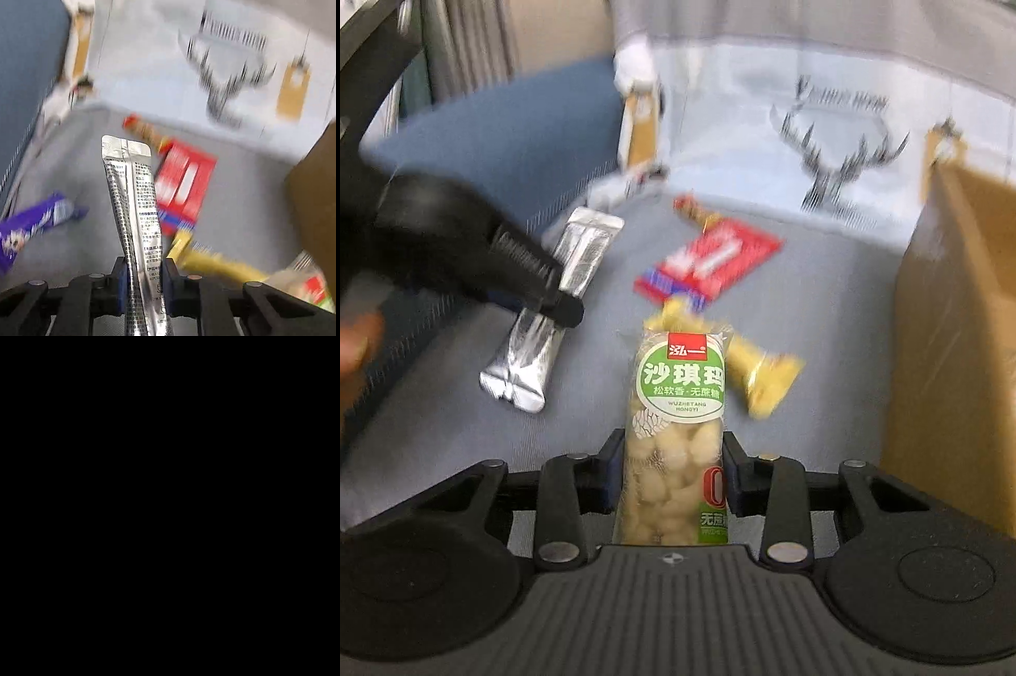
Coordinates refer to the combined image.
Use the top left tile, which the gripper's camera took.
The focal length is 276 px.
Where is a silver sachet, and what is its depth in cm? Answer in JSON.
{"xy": [130, 191], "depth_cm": 16.7}
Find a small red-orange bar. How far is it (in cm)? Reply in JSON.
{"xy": [143, 128], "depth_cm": 34.6}
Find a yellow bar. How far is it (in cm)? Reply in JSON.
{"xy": [212, 265], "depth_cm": 23.6}
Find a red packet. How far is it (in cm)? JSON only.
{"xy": [184, 184], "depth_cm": 30.9}
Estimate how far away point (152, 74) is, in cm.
43.9
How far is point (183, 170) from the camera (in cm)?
32.4
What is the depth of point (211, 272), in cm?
23.7
